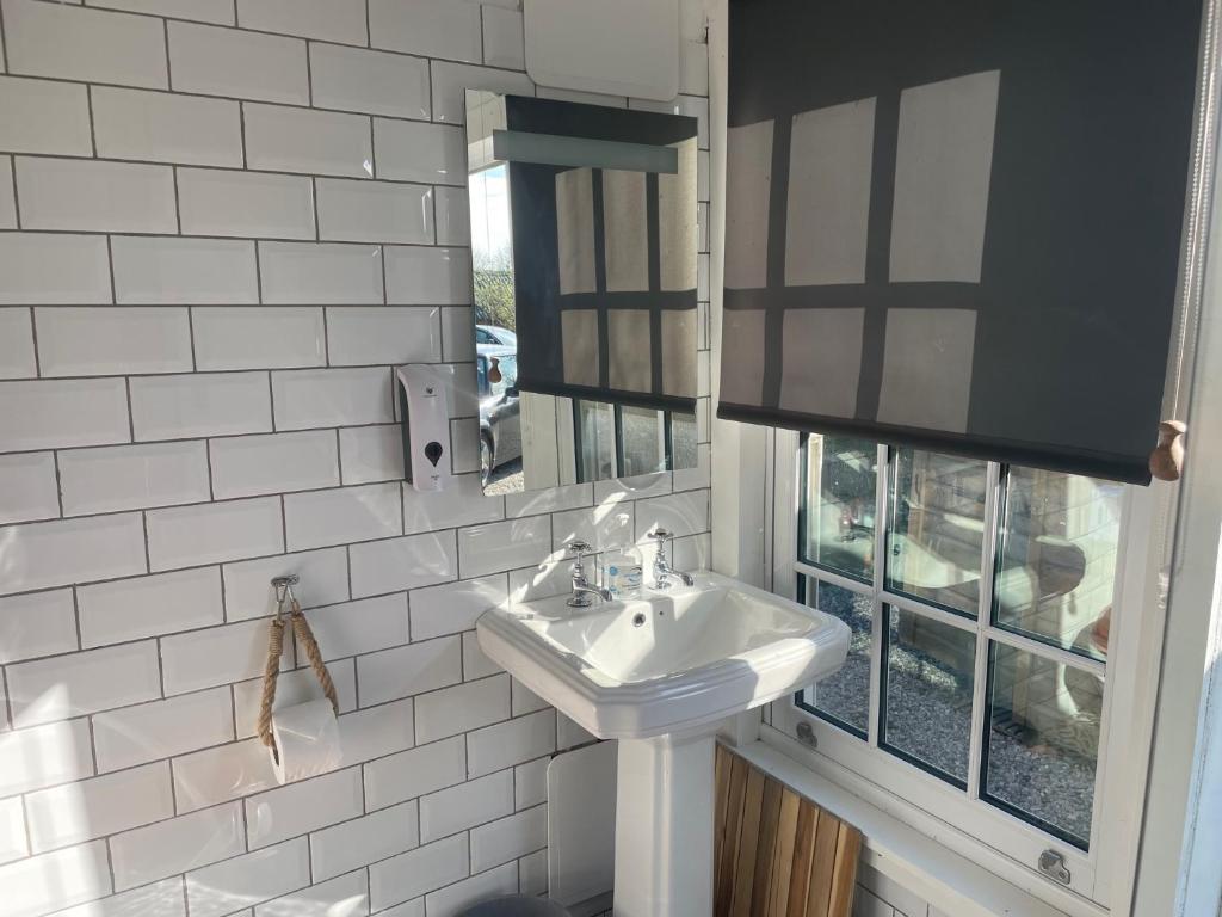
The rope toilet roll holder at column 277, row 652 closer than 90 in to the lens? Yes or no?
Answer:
Yes.
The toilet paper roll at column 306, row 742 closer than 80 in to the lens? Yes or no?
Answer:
Yes.
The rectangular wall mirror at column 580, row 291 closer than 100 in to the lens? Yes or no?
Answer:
Yes.
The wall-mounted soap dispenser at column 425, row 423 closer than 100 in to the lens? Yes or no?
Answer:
Yes.
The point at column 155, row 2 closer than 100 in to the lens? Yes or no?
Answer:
Yes.
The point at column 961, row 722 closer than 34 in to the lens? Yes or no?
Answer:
No.
